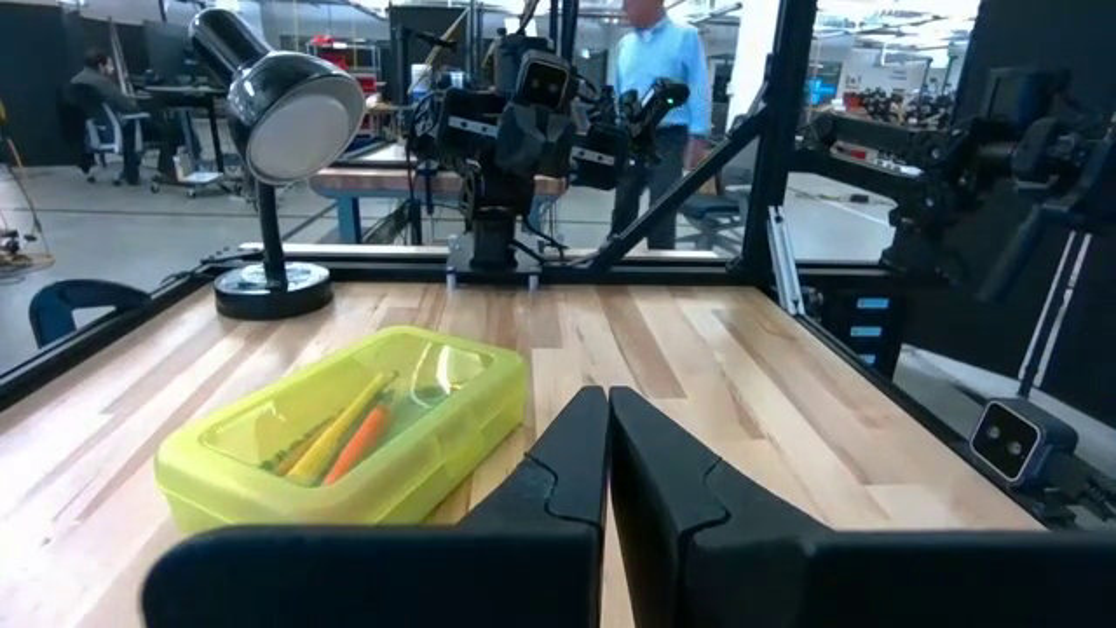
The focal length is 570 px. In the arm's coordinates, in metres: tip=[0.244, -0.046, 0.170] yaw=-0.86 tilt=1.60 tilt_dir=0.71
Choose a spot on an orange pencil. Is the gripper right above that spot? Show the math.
Orange pencil: pixel (374, 417)
Where the gripper would land: below the image
Offset right in the image: about -0.145 m
Offset up in the image: about 0.276 m
Image right, in the arm's axes = (cos(yaw), sin(yaw)) = (cos(-0.86), sin(-0.86)) = (0.652, -0.758)
Image up, in the arm's axes = (-sin(yaw), cos(yaw)) = (0.758, 0.652)
Move = offset right * image right + offset up * image up = -0.145 * (0.652, -0.758) + 0.276 * (0.758, 0.652) = (0.115, 0.290) m
Target = tip + move = (0.244, -0.046) + (0.115, 0.290) = (0.359, 0.244) m
Length of the move = sqrt(0.115^2 + 0.290^2) = 0.312 m
Lined up (within 0.02 m)? 0.312 >= 0.02, so no
